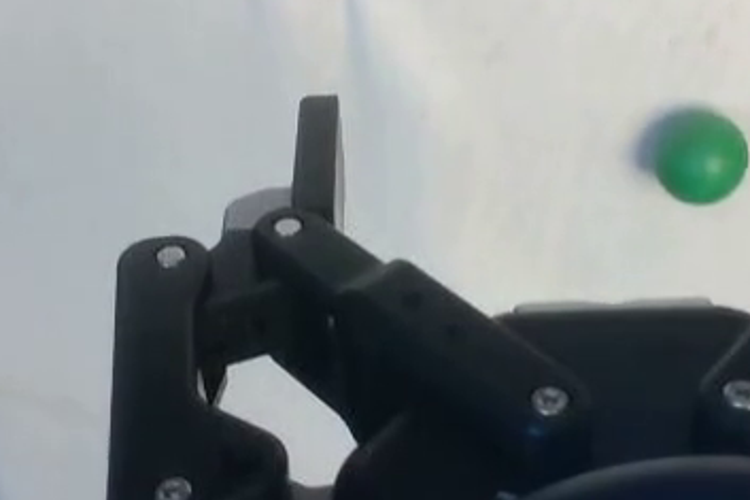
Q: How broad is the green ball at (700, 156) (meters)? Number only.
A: 0.041
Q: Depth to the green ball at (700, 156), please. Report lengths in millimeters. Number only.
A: 594
